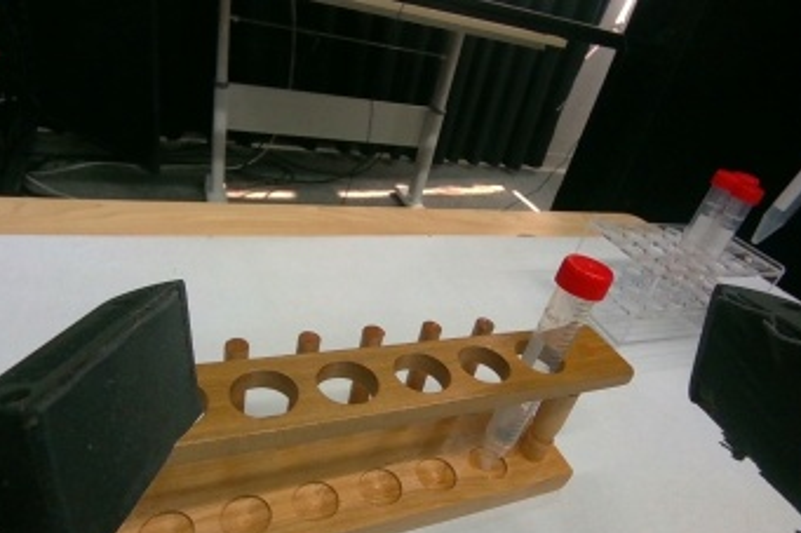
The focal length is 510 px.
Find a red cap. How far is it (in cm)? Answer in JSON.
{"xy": [583, 275], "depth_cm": 20.0}
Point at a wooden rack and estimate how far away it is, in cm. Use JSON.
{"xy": [315, 475], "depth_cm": 23.0}
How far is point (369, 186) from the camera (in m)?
2.12
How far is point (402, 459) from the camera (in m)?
0.25
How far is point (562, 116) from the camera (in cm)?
273.3
